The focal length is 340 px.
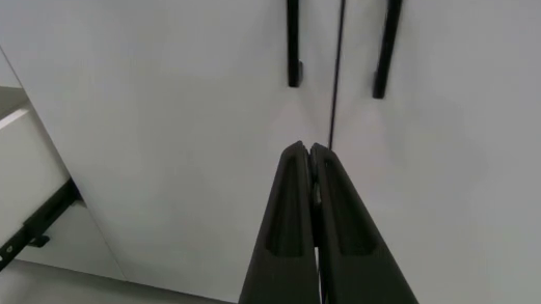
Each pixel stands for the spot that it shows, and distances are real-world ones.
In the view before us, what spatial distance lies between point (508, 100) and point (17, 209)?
0.606m

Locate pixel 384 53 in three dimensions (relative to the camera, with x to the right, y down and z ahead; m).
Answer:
(0.096, -0.083, 0.282)

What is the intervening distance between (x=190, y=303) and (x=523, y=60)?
2.344ft

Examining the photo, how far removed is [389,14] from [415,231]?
11.07 inches

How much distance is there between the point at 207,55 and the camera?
0.347m

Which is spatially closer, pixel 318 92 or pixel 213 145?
pixel 318 92

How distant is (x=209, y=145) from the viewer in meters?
0.419

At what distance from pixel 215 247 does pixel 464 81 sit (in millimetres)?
427

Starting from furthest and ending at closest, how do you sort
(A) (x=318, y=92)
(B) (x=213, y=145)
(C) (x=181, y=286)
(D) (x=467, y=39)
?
(C) (x=181, y=286)
(B) (x=213, y=145)
(A) (x=318, y=92)
(D) (x=467, y=39)

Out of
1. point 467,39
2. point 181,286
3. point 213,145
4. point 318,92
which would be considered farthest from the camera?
point 181,286

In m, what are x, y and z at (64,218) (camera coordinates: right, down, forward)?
(-0.365, 0.118, 0.607)

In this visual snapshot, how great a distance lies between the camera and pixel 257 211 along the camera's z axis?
0.470 metres

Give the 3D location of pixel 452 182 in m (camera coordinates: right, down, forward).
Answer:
(0.203, 0.034, 0.366)

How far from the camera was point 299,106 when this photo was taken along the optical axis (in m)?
0.356

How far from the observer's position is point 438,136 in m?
0.337

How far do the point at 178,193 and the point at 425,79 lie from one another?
0.354 m

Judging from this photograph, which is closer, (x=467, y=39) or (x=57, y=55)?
(x=467, y=39)

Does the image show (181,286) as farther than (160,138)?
Yes

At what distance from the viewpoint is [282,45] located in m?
0.321

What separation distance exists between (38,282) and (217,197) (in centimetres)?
58.9

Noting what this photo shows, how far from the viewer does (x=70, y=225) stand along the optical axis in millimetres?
619

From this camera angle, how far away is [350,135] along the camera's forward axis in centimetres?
36.1

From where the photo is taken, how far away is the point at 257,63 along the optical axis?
1.112 ft
